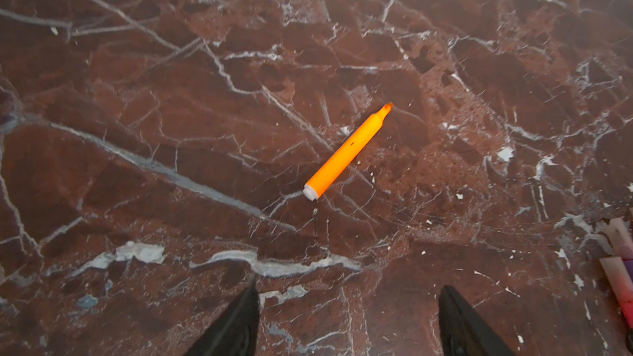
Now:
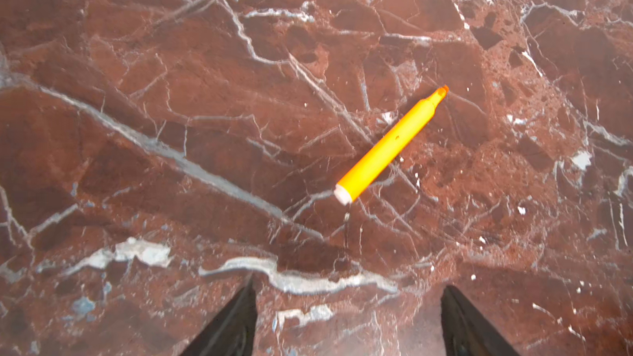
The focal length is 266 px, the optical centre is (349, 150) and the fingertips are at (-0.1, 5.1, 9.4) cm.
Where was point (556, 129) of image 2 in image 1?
[483, 131]
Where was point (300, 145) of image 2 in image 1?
[273, 156]
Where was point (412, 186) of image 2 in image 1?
[368, 183]
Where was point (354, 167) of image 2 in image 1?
[319, 170]
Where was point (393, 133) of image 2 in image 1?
[349, 141]
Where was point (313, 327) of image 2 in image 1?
[290, 304]
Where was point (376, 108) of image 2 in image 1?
[335, 123]
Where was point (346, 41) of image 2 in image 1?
[309, 73]
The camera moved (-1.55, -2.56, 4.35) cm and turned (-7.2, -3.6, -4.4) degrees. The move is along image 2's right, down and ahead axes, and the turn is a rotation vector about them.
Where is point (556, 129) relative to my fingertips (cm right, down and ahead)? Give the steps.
Match in image 1: (483, 131)
Lens distortion: small
Without the rotation = (483, 131) rotated by (7.2, 3.6, 4.4) degrees = (509, 107)
Parallax in x = 509 − 556 = -47 px
Pixels from centre = 509 − 349 = 160 px
Depth = (focal length × move right − pixels from centre × move ahead) / parallax = (266 × (-1.55) − 160 × 4.35) / (-47) = (-412.3 − 696) / (-47) = -1108.3 / (-47) = 23.6 cm
Right of the camera = (x − centre x) × depth / focal length = (556 − 349) × 23.6 / 266 = 18.4 cm
Down from the camera = (y − centre y) × depth / focal length = (129 − 150) × 23.6 / 266 = -1.9 cm
From the fingertips = (right, down, depth) − fingertips = (18.4, -1.9, 23.6) − (-0.1, 5.1, 9.4) = (18.5, -7.0, 14.2) cm
Between the fingers? no
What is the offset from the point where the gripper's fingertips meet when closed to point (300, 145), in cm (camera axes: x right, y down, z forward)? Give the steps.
Match in image 1: (273, 156)
Lens distortion: small
Without the rotation = (273, 156) rotated by (7.2, 3.6, 4.4) degrees = (291, 117)
Parallax in y = 117 − 145 = -28 px
Pixels from centre = 117 − 150 = -33 px
Depth = (focal length × move down − pixels from centre × move ahead) / parallax = (266 × (-2.56) − (-33) × 4.35) / (-28) = (-680.96 − (-143.55)) / (-28) = -537.41 / (-28) = 19.2 cm
Right of the camera = (x − centre x) × depth / focal length = (300 − 349) × 19.2 / 266 = -3.5 cm
Down from the camera = (y − centre y) × depth / focal length = (145 − 150) × 19.2 / 266 = -0.4 cm
From the fingertips = (right, down, depth) − fingertips = (-3.5, -0.4, 19.2) − (-0.1, 5.1, 9.4) = (-3.4, -5.5, 9.8) cm
Between the fingers? no
